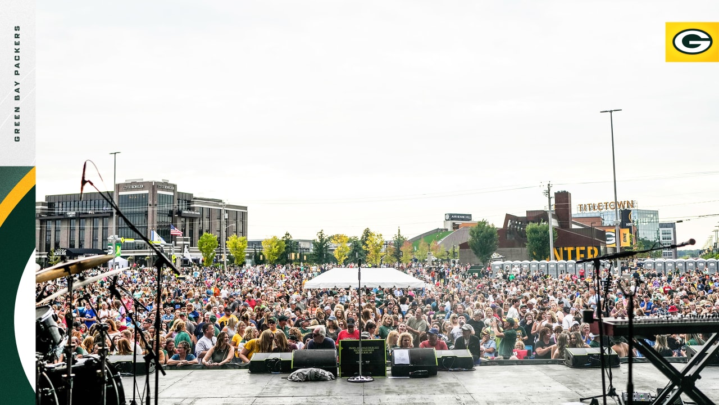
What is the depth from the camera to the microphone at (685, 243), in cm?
606.6
